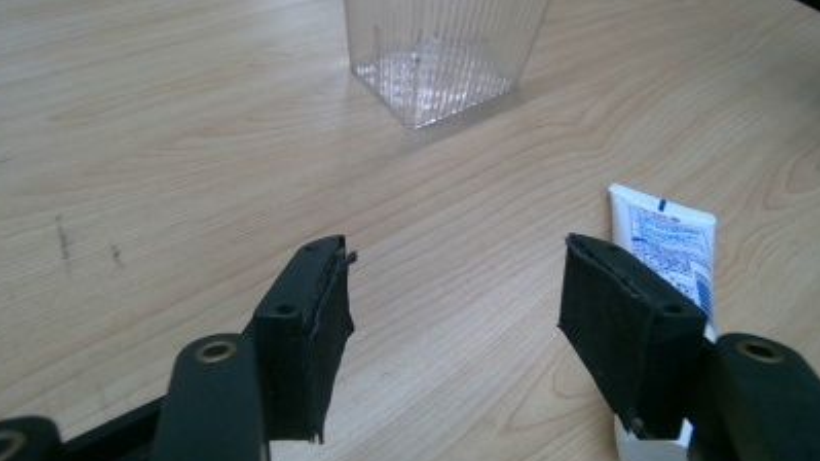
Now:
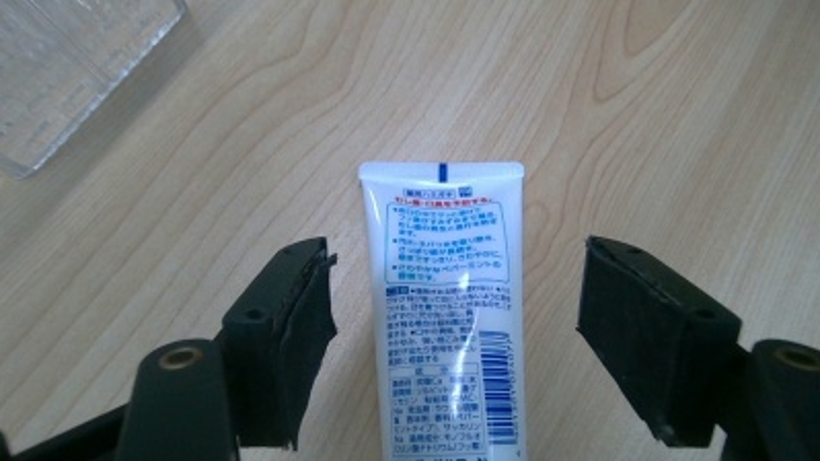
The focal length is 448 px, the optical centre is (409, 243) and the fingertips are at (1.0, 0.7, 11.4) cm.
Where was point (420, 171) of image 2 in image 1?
[648, 200]
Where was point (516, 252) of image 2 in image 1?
[710, 263]
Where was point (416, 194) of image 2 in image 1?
[644, 211]
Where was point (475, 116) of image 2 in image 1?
[682, 189]
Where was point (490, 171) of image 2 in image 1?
[693, 215]
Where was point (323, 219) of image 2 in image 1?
[577, 208]
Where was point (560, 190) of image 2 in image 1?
[735, 244]
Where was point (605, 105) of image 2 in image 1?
[770, 212]
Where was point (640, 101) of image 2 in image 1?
[796, 217]
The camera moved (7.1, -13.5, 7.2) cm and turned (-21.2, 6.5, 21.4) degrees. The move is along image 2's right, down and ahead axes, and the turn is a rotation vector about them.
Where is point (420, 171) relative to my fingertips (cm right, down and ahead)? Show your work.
Match in image 1: (648, 200)
Lens distortion: small
With the camera's turn undone = (648, 200) rotated by (21.2, -6.5, -21.4) degrees = (549, -59)
Parallax in y = -59 − 171 = -230 px
Pixels from centre = -59 − 243 = -302 px
Depth = (focal length × move down − pixels from centre × move ahead) ÷ parallax = (448 × (-13.5) − (-302) × 7.2) ÷ (-230) = (-6048 − (-2174.4)) ÷ (-230) = -3873.6 ÷ (-230) = 16.8 cm
Right of the camera = (x − centre x) × depth ÷ focal length = (420 − 409) × 16.8 ÷ 448 = 0.4 cm
Down from the camera = (y − centre y) × depth ÷ focal length = (171 − 243) × 16.8 ÷ 448 = -2.7 cm
From the fingertips = (right, down, depth) − fingertips = (0.4, -2.7, 16.8) − (1.0, 0.7, 11.4) = (-0.6, -3.4, 5.4) cm
Would the fingertips close on that exact spot? no
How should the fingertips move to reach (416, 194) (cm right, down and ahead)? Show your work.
Match in image 1: (644, 211)
Lens distortion: small
With the camera's turn undone = (644, 211) rotated by (21.2, -6.5, -21.4) degrees = (548, -44)
Parallax in y = -44 − 194 = -238 px
Pixels from centre = -44 − 243 = -287 px
Depth = (focal length × move down − pixels from centre × move ahead) ÷ parallax = (448 × (-13.5) − (-287) × 7.2) ÷ (-238) = (-6048 − (-2066.4)) ÷ (-238) = -3981.6 ÷ (-238) = 16.7 cm
Right of the camera = (x − centre x) × depth ÷ focal length = (416 − 409) × 16.7 ÷ 448 = 0.3 cm
Down from the camera = (y − centre y) × depth ÷ focal length = (194 − 243) × 16.7 ÷ 448 = -1.8 cm
From the fingertips = (right, down, depth) − fingertips = (0.3, -1.8, 16.7) − (1.0, 0.7, 11.4) = (-0.7, -2.5, 5.3) cm
Would the fingertips close on that exact spot? no
